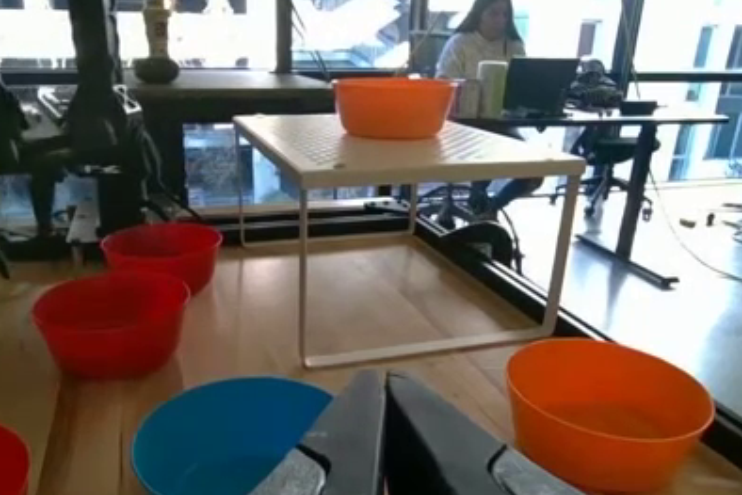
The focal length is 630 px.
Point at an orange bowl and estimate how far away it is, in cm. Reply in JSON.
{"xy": [612, 413], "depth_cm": 41.7}
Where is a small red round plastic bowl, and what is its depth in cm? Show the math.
Location: (98, 341)
Endpoints: (36, 324), (181, 324)
Size in the image = 181 - 36 = 145 px
Actual size ≈ 10.2 cm
Depth = focal length × actual size / size in the image = 630 × 10.2 / 145 = 44.3 cm
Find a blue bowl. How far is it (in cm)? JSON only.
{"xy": [219, 435], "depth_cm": 37.3}
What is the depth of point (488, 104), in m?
2.47
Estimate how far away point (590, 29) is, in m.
3.60
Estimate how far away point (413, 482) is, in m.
0.08
